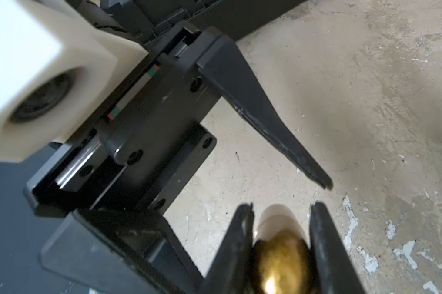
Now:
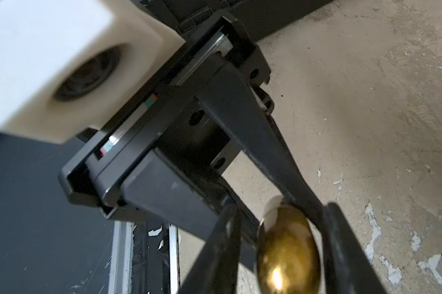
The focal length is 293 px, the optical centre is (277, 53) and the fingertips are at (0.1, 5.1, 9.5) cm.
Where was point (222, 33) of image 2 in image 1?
[185, 43]
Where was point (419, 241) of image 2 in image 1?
[394, 229]
